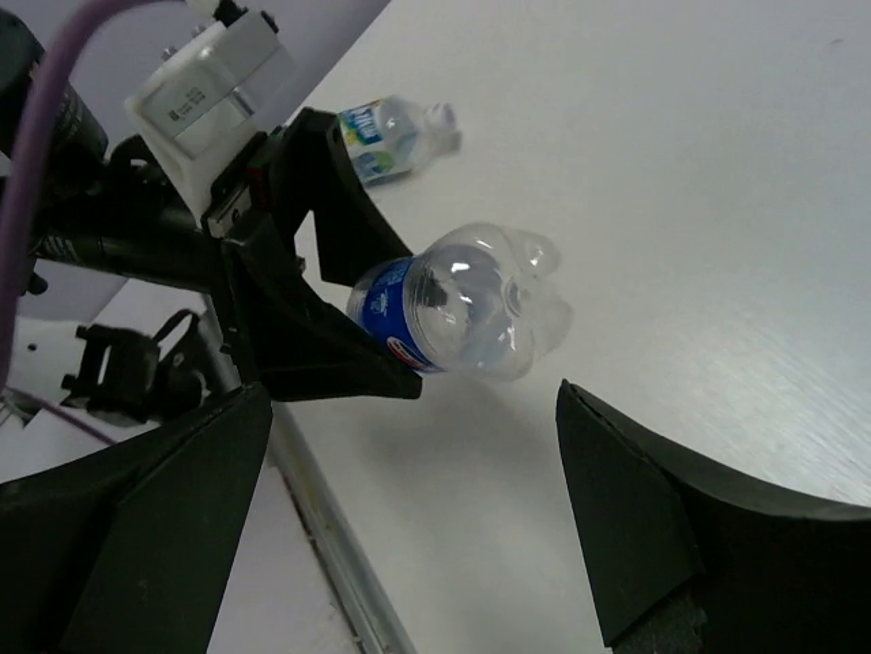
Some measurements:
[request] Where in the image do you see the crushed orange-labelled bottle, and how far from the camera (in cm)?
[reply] I'd need a view that shows the crushed orange-labelled bottle, and this one doesn't.
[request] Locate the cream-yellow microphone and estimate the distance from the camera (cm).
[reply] No cream-yellow microphone in view, so I can't say.
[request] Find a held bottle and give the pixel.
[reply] <455, 315>
